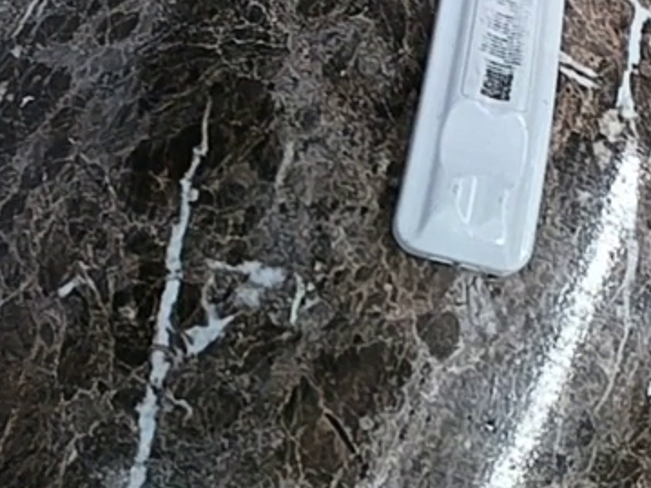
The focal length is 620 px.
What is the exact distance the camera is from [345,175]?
225 mm

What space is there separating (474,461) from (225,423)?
0.089 metres

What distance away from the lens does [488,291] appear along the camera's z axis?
218mm

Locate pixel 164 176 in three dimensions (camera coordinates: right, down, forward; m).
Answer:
(-0.060, -0.025, 0.225)

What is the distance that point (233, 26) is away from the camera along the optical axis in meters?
0.236

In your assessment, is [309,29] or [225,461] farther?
[309,29]

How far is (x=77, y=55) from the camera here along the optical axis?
234 millimetres

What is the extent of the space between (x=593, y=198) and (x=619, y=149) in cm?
2.5

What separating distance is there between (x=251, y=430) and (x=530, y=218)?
121 millimetres

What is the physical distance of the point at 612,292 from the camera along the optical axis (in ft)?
0.716

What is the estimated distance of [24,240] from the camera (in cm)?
22.1

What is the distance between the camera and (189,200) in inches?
8.80

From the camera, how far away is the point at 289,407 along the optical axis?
0.693 feet

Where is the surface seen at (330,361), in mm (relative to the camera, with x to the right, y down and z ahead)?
(2, 41, 214)

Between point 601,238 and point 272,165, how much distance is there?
0.127 m

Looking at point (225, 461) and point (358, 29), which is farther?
point (358, 29)

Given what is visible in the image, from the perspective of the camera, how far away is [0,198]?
22.4 centimetres

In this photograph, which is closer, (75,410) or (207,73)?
(75,410)

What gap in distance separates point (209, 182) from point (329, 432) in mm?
100

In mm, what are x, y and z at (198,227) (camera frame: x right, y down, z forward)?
(-46, -6, 222)

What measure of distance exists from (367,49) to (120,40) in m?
0.099
